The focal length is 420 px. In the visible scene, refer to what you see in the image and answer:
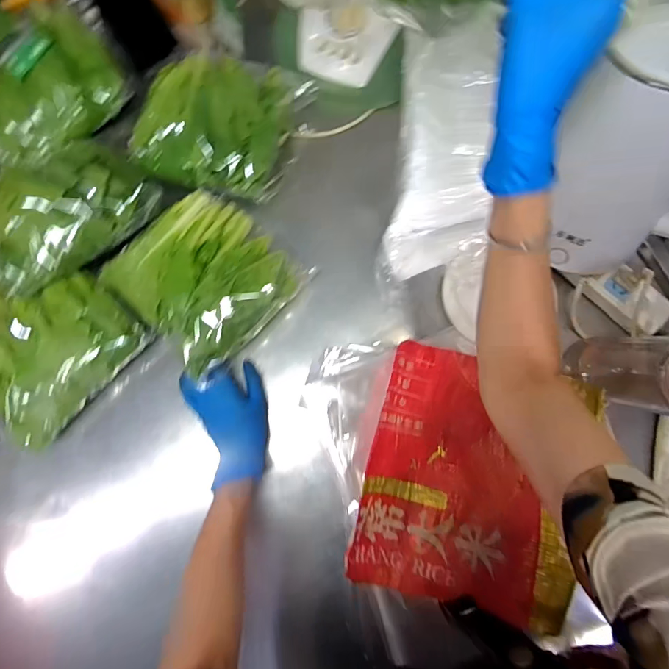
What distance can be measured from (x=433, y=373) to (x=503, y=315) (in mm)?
174

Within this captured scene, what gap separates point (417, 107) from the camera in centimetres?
50.5

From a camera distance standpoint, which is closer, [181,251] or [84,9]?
[181,251]

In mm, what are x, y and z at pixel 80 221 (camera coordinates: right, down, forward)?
(-288, -128, 473)

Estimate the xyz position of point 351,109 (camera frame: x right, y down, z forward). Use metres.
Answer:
(0.024, -0.317, 0.588)

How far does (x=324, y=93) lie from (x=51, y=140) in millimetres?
362

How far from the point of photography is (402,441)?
1.628 ft

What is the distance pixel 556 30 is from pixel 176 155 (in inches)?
16.78

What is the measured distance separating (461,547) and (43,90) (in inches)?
29.55

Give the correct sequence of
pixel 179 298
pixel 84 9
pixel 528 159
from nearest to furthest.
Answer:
pixel 528 159 → pixel 179 298 → pixel 84 9

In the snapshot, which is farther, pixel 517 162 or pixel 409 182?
pixel 409 182

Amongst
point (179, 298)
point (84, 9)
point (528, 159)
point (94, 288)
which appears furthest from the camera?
point (84, 9)

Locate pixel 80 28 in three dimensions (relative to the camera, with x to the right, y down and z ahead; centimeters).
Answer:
(-32.8, -39.5, 53.9)

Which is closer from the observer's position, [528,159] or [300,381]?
[528,159]

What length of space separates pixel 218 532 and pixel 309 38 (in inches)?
24.28

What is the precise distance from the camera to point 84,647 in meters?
0.51

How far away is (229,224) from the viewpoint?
0.54 m

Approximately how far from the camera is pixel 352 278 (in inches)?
24.04

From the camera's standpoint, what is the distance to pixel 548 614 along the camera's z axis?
434 millimetres

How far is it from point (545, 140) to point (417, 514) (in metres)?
0.40

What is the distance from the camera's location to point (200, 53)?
0.54 metres

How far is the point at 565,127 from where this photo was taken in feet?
1.31

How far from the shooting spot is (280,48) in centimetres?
60.3
